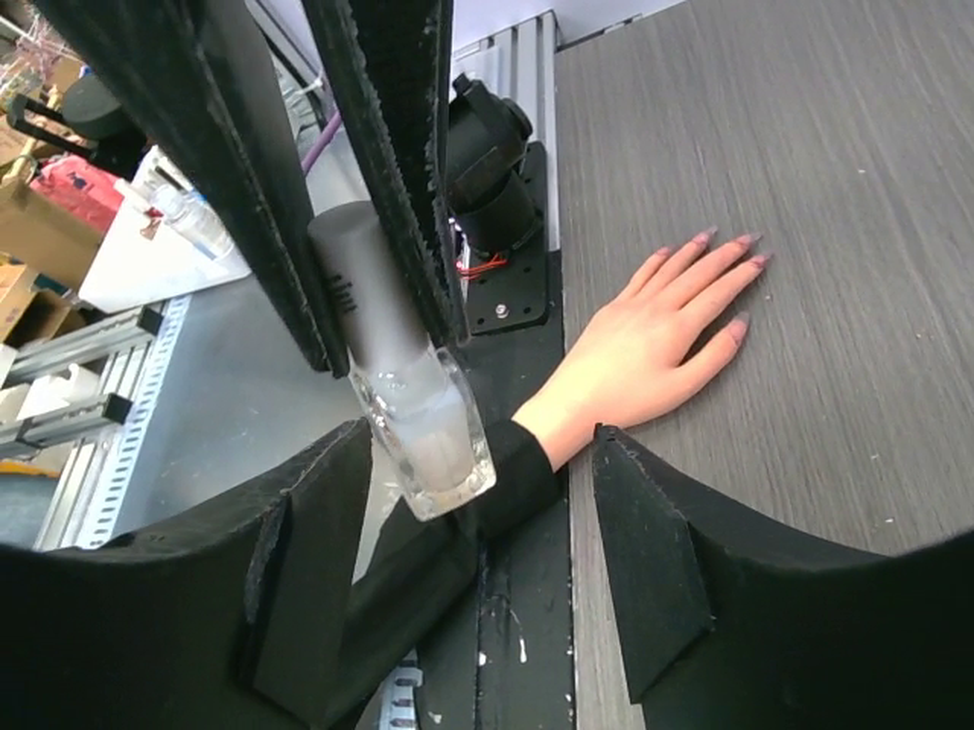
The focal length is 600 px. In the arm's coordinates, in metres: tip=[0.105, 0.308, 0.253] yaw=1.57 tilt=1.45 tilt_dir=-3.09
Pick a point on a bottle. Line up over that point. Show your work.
Bottle: pixel (414, 394)
Going straight down, the gripper lands at: (478, 436)
Gap right in the image ≈ 0.004 m
Gap up in the image ≈ -0.009 m (measured in the arm's xy plane; from this camera angle, the point appears above the landing spot)
Image right, in the arm's axes = (cos(yaw), sin(yaw)) = (cos(1.57), sin(1.57)) = (0.001, 1.000)
Image up, in the arm's axes = (-sin(yaw), cos(yaw)) = (-1.000, 0.001)
Move = gap right · image right + gap up · image up = 0.004 · (0.001, 1.000) + (-0.009) · (-1.000, 0.001) = (0.009, 0.004) m
Goal = tip + move = (0.105, 0.308) + (0.009, 0.004) = (0.114, 0.312) m
Length of the move = √(0.009² + 0.004²) = 0.010 m
Already lined up (within 0.02 m)? 0.010 < 0.02, so yes
